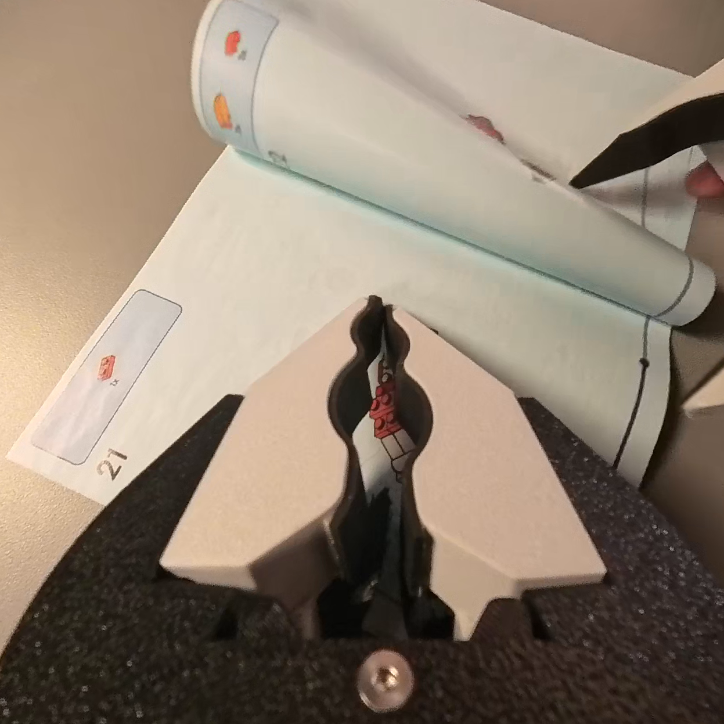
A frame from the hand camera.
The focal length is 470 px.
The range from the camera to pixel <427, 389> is 9.7 cm.
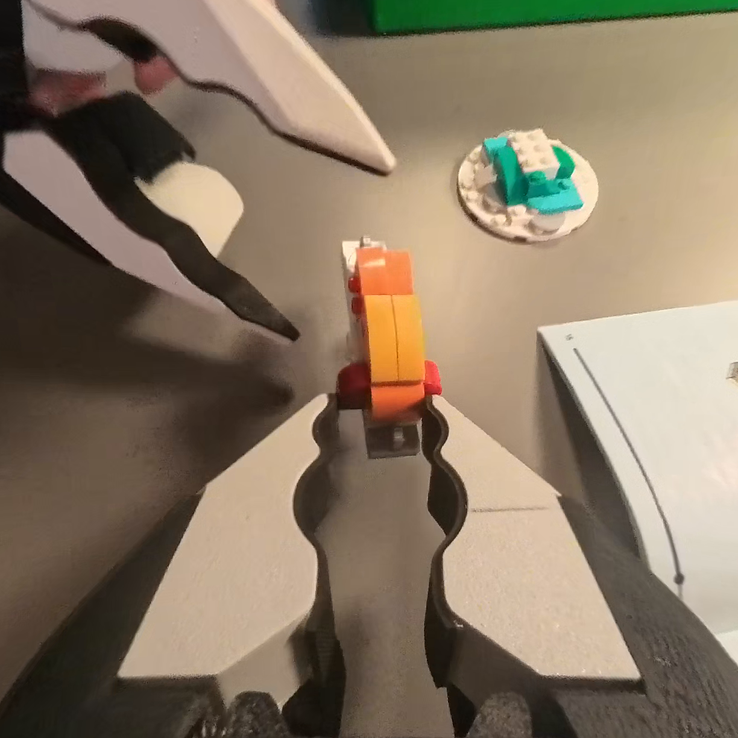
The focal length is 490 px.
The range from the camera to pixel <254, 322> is 16.8 cm.
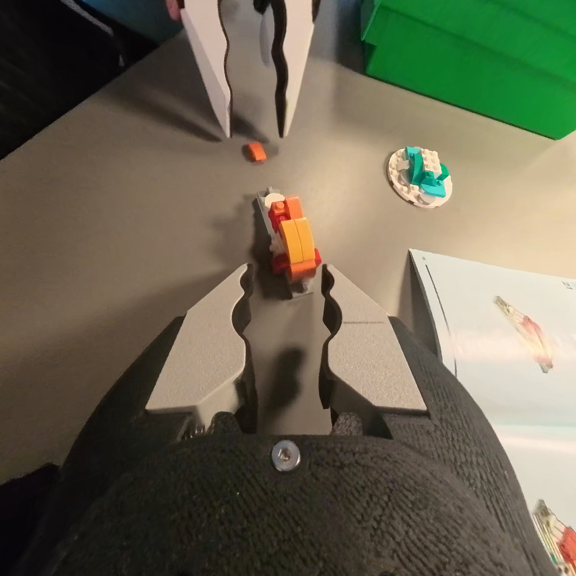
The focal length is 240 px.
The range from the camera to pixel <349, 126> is 22.5 cm.
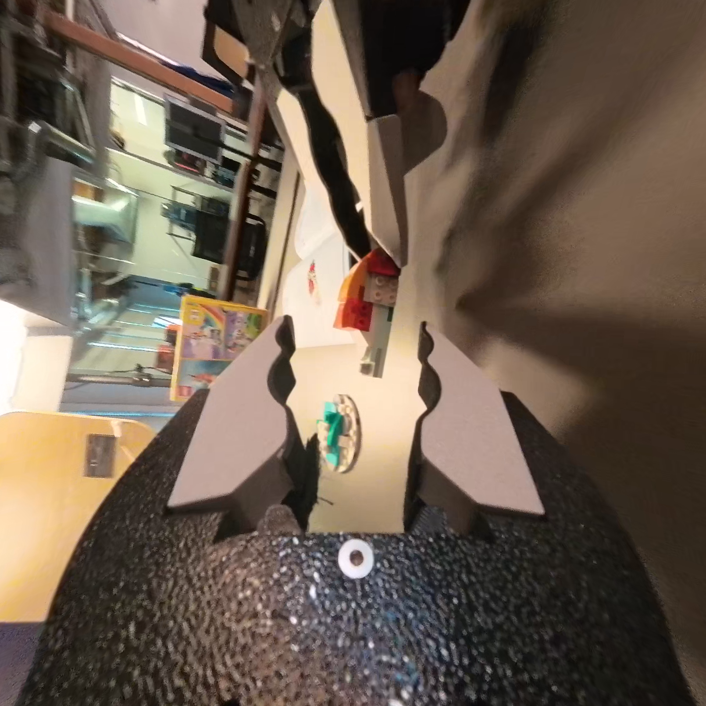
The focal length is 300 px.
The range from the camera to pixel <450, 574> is 4.8 cm.
